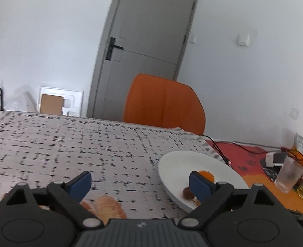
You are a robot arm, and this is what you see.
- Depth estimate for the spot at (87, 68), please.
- About 1.50 m
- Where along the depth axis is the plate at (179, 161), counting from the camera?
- About 0.35 m
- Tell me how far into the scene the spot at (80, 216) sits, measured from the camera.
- About 0.06 m
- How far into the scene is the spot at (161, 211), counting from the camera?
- About 0.24 m
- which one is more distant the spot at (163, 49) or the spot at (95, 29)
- The spot at (163, 49)
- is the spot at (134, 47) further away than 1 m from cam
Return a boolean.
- True
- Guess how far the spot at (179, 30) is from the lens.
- About 1.62 m
